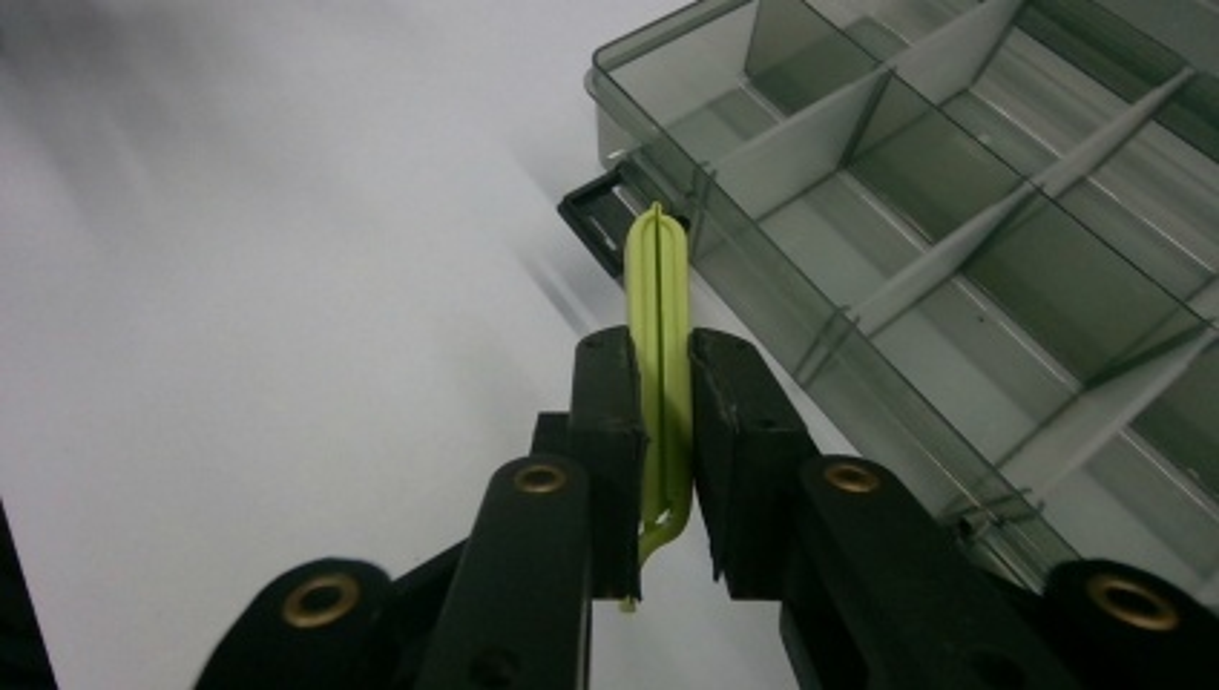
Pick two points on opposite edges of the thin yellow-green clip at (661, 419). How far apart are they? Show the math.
True size ~ 4.8 cm
Edges: (654, 202), (666, 544)
Size in pixels = sqrt((666 - 654)**2 + (544 - 202)**2) = 342 px
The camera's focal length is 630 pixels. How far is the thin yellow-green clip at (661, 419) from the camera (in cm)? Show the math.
Distance = focal length * true size / size in pixels = 630 * 4.8 / 342 = 8.8 cm
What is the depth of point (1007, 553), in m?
0.122
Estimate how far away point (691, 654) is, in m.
0.144
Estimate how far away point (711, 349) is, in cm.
8.8
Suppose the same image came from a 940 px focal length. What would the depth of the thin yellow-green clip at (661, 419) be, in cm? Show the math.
Distance = focal length * true size / size in pixels = 940 * 4.8 / 342 = 13.2 cm
